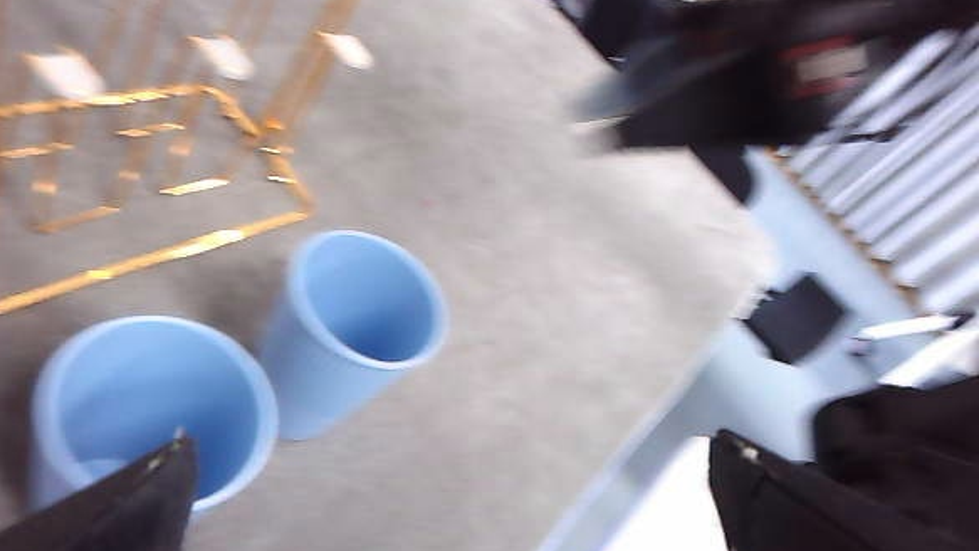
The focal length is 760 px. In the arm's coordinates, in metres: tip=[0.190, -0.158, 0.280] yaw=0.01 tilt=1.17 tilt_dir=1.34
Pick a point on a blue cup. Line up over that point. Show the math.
Blue cup: pixel (358, 320)
Where the gripper would land: below the image
Error right in the image ≈ 0.051 m
Error up in the image ≈ 0.220 m
Image right, in the arm's axes = (cos(yaw), sin(yaw)) = (cos(0.01), sin(0.01)) = (1.000, 0.010)
Image up, in the arm's axes = (-sin(yaw), cos(yaw)) = (-0.010, 1.000)
Move = error right × image right + error up × image up = 0.051 × (1.000, 0.010) + 0.220 × (-0.010, 1.000) = (0.049, 0.221) m
Goal = tip + move = (0.190, -0.158) + (0.049, 0.221) = (0.239, 0.063) m
Distance to move = √(0.049² + 0.221²) = 0.226 m
Lined up already (within 0.02 m)? 0.226 ≥ 0.02, so no
